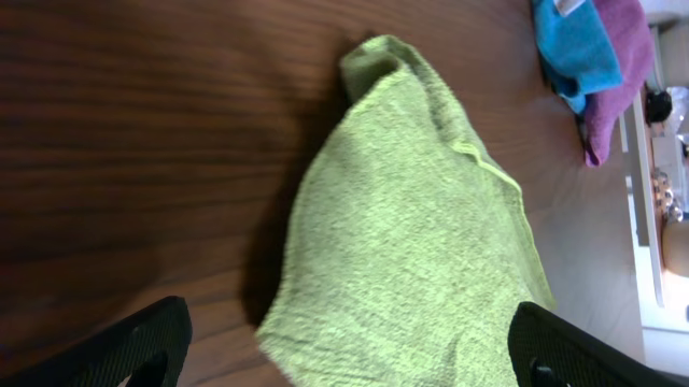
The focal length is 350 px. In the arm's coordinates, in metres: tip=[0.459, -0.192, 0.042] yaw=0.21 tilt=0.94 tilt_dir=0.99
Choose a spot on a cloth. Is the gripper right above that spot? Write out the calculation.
Cloth: at (575, 46)
Spot straight below the gripper: (275, 303)
Gap right in the image ~ 0.341 m
Gap up in the image ~ 0.232 m
Image right, in the arm's axes = (cos(yaw), sin(yaw)) = (cos(0.21), sin(0.21)) = (0.978, 0.208)
Image up, in the arm's axes = (-sin(yaw), cos(yaw)) = (-0.208, 0.978)
Move = gap right * image right + gap up * image up = 0.341 * (0.978, 0.208) + 0.232 * (-0.208, 0.978) = (0.285, 0.298) m
Goal = tip + move = (0.459, -0.192) + (0.285, 0.298) = (0.744, 0.106) m
Length of the move = sqrt(0.285**2 + 0.298**2) = 0.412 m
Lined up (within 0.02 m)? 0.412 >= 0.02, so no
